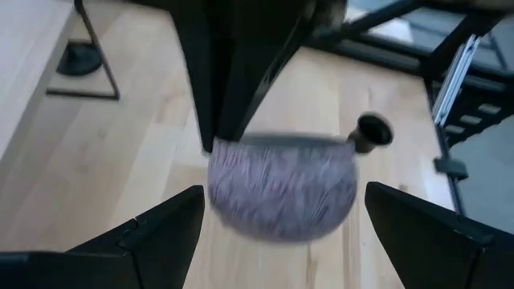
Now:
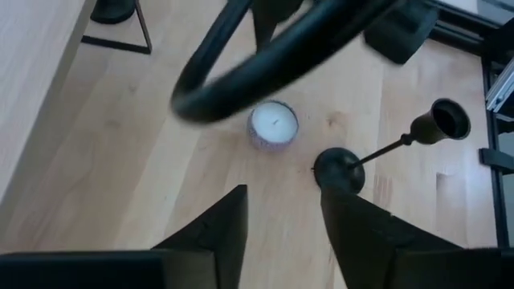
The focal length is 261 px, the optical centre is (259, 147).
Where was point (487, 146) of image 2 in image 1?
[439, 156]
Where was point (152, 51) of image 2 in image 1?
[120, 98]
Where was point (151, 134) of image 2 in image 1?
[121, 176]
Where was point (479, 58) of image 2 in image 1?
[422, 78]
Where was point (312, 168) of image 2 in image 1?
hidden
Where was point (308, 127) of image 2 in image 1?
hidden
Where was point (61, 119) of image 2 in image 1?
[28, 170]
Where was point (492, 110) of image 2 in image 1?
[439, 123]
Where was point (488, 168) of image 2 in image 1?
[445, 175]
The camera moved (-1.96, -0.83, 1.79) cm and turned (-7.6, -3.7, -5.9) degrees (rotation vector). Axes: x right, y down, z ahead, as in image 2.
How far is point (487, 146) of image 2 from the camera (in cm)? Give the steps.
Same point in image 1: (439, 156)
Lens distortion: small
With the camera's turn undone = (439, 156) rotated by (7.6, 3.7, 5.9) degrees = (465, 141)
Parallax in x = 465 - 487 = -22 px
Pixels from centre = 465 - 259 = 206 px
Depth = (focal length * move right - pixels from centre * move ahead) / parallax = (261 * (-1.96) - 206 * 1.79) / (-22) = (-511.56 - 368.74) / (-22) = -880.3 / (-22) = 40.0 cm
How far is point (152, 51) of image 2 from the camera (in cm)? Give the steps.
Same point in image 1: (120, 98)
Lens distortion: small
With the camera's turn undone = (120, 98) rotated by (7.6, 3.7, 5.9) degrees = (144, 50)
Parallax in x = 144 - 152 = -8 px, too small to triangulate
Depth: about 34.6 cm
